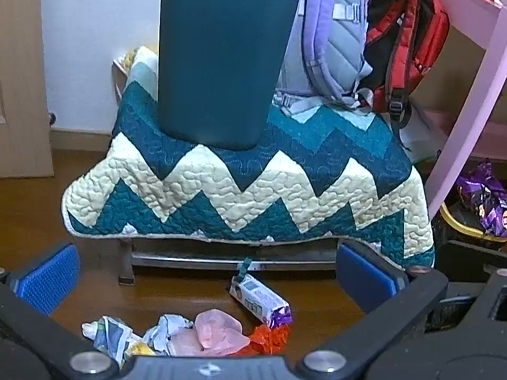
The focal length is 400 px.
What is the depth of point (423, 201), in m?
0.73
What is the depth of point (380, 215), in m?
0.78
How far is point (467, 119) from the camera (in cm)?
67.1
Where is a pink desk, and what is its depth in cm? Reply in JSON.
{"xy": [496, 18], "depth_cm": 59.6}
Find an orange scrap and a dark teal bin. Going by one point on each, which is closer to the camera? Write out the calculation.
Orange scrap: at (269, 338), depth ≈ 74.3 cm
Dark teal bin: at (224, 56), depth ≈ 60.4 cm
Comparison: 60.4 < 74.3
Closer to the camera: dark teal bin
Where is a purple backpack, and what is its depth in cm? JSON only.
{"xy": [320, 8], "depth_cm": 82.9}
